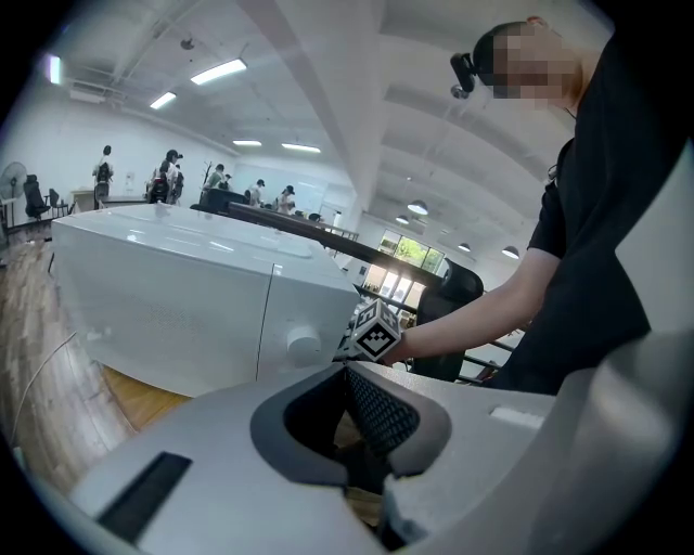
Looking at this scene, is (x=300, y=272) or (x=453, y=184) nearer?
(x=300, y=272)

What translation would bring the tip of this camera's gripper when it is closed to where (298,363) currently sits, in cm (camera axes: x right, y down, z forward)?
(-6.6, 5.3, 7.6)

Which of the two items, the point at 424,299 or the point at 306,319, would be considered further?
the point at 424,299

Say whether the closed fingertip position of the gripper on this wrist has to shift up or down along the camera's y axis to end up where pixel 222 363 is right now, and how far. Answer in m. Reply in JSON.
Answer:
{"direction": "down", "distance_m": 0.049}

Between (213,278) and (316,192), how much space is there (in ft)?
17.80

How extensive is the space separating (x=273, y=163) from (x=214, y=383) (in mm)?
6112

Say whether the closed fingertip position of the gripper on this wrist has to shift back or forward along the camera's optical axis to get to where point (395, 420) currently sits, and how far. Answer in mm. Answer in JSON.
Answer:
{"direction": "back", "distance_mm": 52}

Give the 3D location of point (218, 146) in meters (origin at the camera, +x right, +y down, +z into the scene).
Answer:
(-4.058, -4.200, 3.570)

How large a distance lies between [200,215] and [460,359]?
44.31 inches

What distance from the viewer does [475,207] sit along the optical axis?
3.91m

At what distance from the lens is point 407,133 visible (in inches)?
105.87

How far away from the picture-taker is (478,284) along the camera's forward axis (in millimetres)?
715

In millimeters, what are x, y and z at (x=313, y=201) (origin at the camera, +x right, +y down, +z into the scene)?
(-1011, -2449, 4856)

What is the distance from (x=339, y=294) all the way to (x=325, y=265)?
0.07 m

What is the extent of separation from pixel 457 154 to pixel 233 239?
14.388 feet

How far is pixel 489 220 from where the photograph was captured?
405.8cm

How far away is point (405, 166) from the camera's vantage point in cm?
368.2

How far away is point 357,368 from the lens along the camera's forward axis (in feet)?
0.30

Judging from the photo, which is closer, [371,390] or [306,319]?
[371,390]

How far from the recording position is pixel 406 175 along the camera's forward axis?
3995 millimetres

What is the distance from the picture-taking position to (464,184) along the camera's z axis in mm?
3342

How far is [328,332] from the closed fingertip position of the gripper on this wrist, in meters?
0.08

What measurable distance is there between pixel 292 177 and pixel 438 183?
4379 millimetres

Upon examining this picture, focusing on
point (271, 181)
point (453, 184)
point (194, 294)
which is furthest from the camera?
point (271, 181)

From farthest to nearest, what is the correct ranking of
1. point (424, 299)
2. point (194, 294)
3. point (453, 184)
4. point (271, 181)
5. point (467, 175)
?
point (271, 181) → point (453, 184) → point (467, 175) → point (424, 299) → point (194, 294)

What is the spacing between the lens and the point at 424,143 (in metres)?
2.75

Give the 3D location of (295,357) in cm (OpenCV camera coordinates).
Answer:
(-5.9, 9.3, 17.7)
